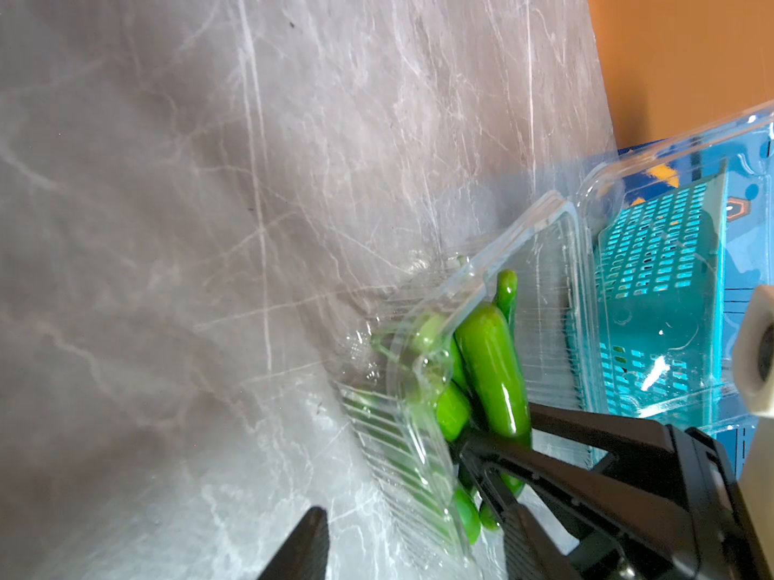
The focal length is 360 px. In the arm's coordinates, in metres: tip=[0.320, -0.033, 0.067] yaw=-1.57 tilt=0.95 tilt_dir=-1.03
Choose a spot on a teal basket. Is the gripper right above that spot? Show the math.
Teal basket: pixel (660, 249)
Going straight down, the gripper lands at: (303, 466)
Error right in the picture: about 0.283 m
Error up in the picture: about 0.096 m
Picture right, in the arm's axes = (cos(yaw), sin(yaw)) = (cos(-1.57), sin(-1.57)) = (0.001, -1.000)
Picture up, in the arm's axes = (-sin(yaw), cos(yaw)) = (1.000, 0.001)
Move = error right * picture right + error up * picture up = 0.283 * (0.001, -1.000) + 0.096 * (1.000, 0.001) = (0.096, -0.283) m
Goal = tip + move = (0.320, -0.033) + (0.096, -0.283) = (0.416, -0.316) m
Distance to move = sqrt(0.096^2 + (-0.283)^2) = 0.299 m
Lined up (within 0.02 m)? 0.299 >= 0.02, so no
